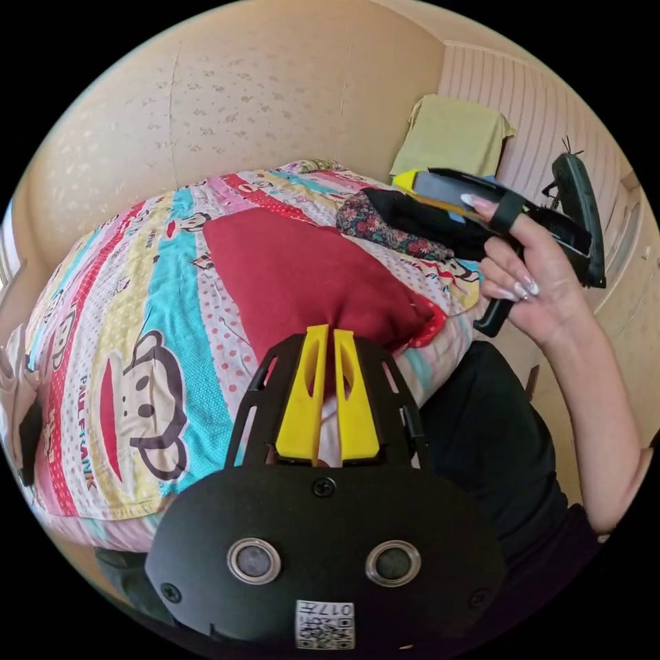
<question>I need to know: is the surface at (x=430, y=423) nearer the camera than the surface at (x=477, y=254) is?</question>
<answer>yes</answer>
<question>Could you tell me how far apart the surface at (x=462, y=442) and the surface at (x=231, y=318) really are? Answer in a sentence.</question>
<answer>That's roughly 404 mm.</answer>
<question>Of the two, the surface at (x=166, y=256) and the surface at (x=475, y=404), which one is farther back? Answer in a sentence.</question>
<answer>It's the surface at (x=166, y=256).</answer>
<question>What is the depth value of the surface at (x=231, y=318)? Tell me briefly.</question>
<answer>Somewhere near 259 mm.</answer>
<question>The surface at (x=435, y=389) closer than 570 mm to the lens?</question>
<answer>yes</answer>
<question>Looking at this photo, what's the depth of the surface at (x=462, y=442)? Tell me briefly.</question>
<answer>Around 242 mm.</answer>
